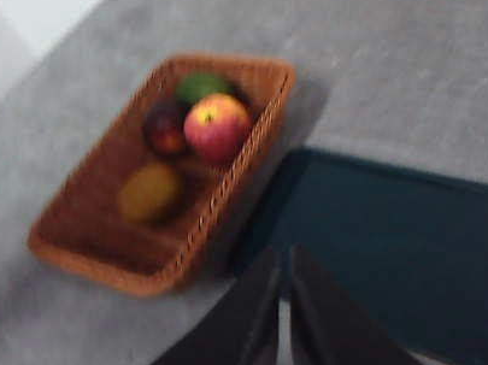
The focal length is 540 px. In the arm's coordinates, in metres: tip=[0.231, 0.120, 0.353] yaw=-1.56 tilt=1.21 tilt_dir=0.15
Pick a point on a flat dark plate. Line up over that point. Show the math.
Flat dark plate: at (405, 255)
Spot straight below the gripper: below the image
Gap right in the image ≈ 0.001 m
Gap up in the image ≈ 0.202 m
Image right, in the arm's axes = (cos(yaw), sin(yaw)) = (cos(-1.56), sin(-1.56)) = (0.011, -1.000)
Image up, in the arm's axes = (-sin(yaw), cos(yaw)) = (1.000, 0.011)
Move = gap right × image right + gap up × image up = 0.001 × (0.011, -1.000) + 0.202 × (1.000, 0.011) = (0.202, 0.001) m
Goal = tip + move = (0.231, 0.120) + (0.202, 0.001) = (0.433, 0.121) m
Length of the move = √(0.202² + 0.001²) = 0.202 m
Lined up already (within 0.02 m)? 0.202 ≥ 0.02, so no
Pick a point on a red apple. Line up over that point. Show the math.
Red apple: at (215, 124)
Spot straight below the gripper: below the image
Gap right in the image ≈ -0.155 m
Gap up in the image ≈ 0.337 m
Image right, in the arm's axes = (cos(yaw), sin(yaw)) = (cos(-1.56), sin(-1.56)) = (0.011, -1.000)
Image up, in the arm's axes = (-sin(yaw), cos(yaw)) = (1.000, 0.011)
Move = gap right × image right + gap up × image up = -0.155 × (0.011, -1.000) + 0.337 × (1.000, 0.011) = (0.335, 0.159) m
Goal = tip + move = (0.231, 0.120) + (0.335, 0.159) = (0.566, 0.279) m
Length of the move = √(0.335² + 0.159²) = 0.371 m
Lined up already (within 0.02 m)? 0.371 ≥ 0.02, so no
